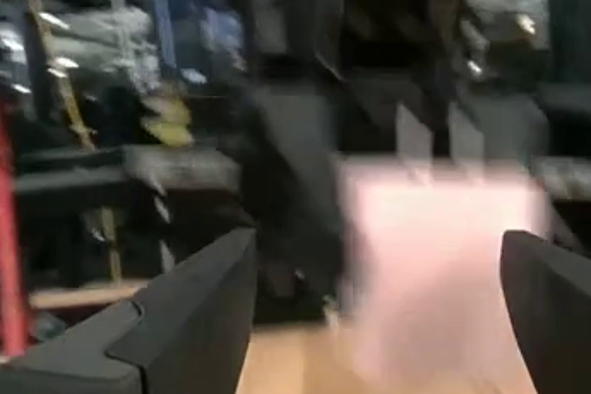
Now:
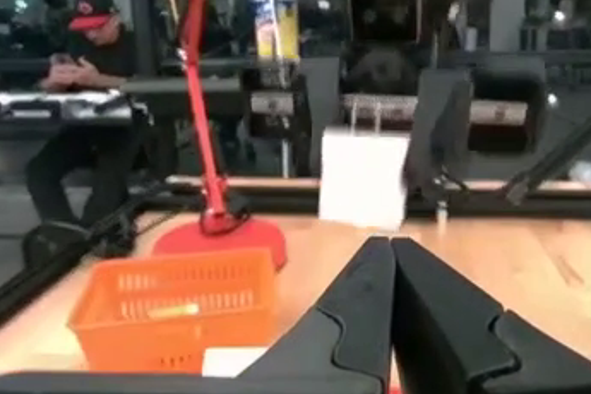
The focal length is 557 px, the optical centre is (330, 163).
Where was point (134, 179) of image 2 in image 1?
[37, 283]
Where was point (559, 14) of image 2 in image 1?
[475, 67]
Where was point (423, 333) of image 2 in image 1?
on the gripper
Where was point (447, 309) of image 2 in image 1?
on the gripper
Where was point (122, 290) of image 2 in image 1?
out of view
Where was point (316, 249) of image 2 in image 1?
hidden
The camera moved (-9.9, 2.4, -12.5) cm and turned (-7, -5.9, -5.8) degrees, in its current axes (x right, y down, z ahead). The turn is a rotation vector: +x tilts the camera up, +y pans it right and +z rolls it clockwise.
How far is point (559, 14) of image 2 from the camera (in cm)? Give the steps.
Same point in image 1: (475, 67)
Lens distortion: small
Without the rotation = (475, 67) rotated by (7, 5.9, 5.8) degrees = (556, 10)
Disparity in y = 10 − 14 = -4 px, too small to triangulate
Depth ≈ 312.1 cm
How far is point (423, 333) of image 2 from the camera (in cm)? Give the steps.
Same point in image 1: it moves with the camera, so can't triangulate
Depth ≈ 7.9 cm
